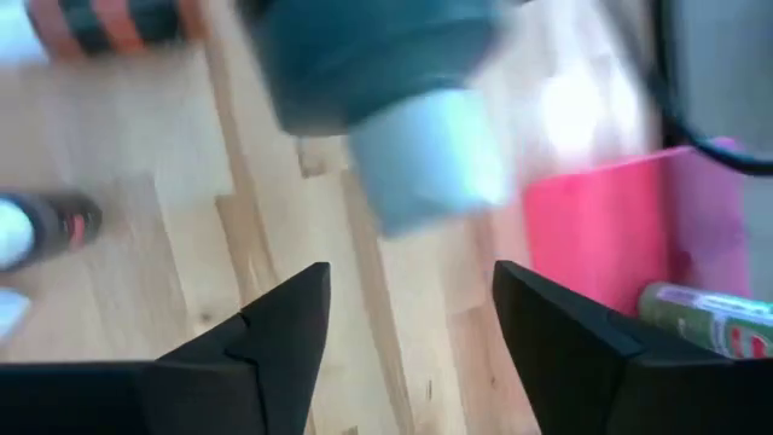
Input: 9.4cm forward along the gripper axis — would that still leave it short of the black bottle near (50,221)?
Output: No.
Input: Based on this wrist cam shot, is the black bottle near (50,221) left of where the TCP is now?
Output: Yes.
